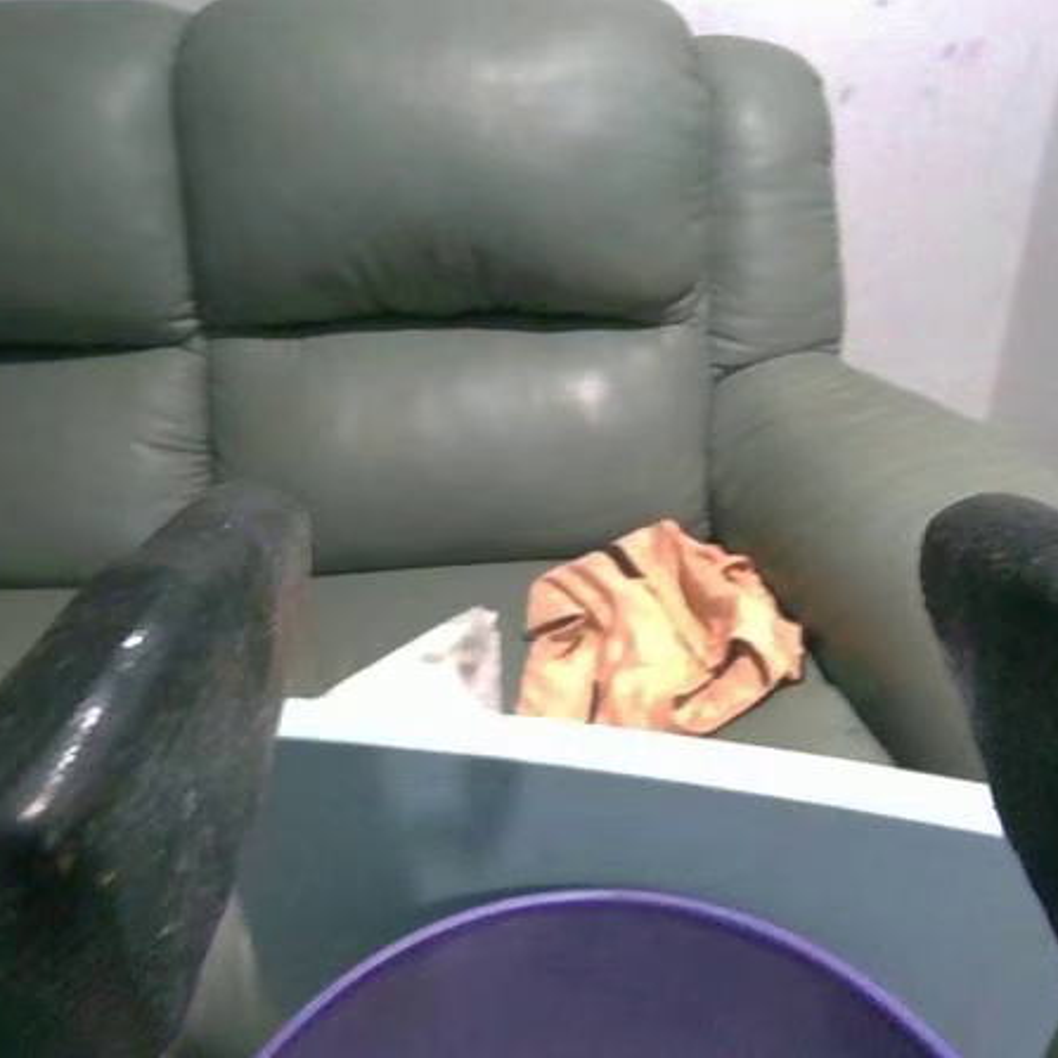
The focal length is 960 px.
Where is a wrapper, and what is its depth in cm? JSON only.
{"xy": [647, 623], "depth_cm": 83.2}
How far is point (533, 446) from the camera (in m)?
0.96
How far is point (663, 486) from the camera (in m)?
0.98
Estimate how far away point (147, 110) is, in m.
0.93
